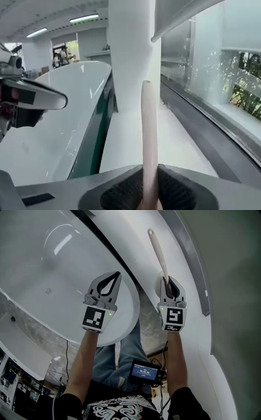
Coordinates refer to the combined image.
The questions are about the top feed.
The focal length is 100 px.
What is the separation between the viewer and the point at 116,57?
0.428 metres

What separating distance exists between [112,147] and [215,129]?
33.3 centimetres

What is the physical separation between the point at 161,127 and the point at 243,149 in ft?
0.913

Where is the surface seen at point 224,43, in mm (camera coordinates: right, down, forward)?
(469, -341, 380)

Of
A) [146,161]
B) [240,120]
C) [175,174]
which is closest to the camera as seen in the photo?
[175,174]

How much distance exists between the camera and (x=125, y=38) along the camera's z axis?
15.66 inches

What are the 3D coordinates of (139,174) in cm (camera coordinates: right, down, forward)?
(0.6, 6.6, 9.0)

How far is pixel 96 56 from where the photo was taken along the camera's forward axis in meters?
1.484

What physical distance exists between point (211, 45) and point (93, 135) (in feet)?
2.322

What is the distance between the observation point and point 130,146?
311 mm

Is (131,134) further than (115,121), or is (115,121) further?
(115,121)

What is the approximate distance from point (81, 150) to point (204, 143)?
1.002 ft

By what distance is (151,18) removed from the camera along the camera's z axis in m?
0.357

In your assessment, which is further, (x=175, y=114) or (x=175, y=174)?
(x=175, y=114)

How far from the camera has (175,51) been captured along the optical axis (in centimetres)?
77.2

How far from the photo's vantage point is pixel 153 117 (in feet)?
0.378

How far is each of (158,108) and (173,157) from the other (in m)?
0.302

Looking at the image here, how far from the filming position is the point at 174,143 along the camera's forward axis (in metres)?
0.301

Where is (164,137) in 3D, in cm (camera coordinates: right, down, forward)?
(11.1, 10.9, 33.0)

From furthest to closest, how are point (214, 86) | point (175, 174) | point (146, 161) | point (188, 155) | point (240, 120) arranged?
point (214, 86), point (240, 120), point (188, 155), point (146, 161), point (175, 174)

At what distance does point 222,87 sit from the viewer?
48.5 cm

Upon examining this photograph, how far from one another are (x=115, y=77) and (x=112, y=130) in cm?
22.2
